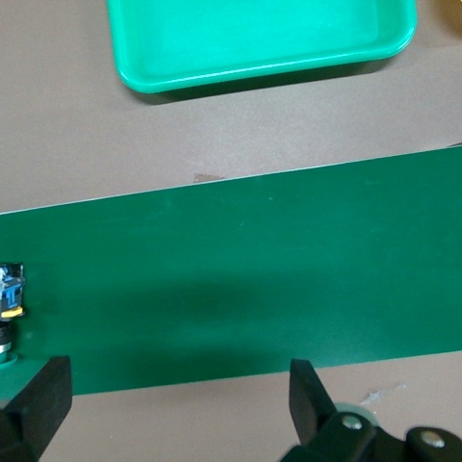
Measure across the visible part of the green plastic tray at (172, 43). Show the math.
Real span ≈ 24.3 cm
Edges: (114, 46), (404, 46)
Span in pixels = 404 - 114 = 290 px
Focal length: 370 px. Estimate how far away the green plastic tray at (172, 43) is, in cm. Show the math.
Distance from the camera = focal length × real span / span in pixels = 370 × 24.3 / 290 = 31.0 cm
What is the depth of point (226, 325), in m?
0.280
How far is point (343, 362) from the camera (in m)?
0.275
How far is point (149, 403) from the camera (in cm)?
36.0
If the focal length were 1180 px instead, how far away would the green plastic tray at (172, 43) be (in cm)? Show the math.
Distance from the camera = focal length × real span / span in pixels = 1180 × 24.3 / 290 = 98.9 cm
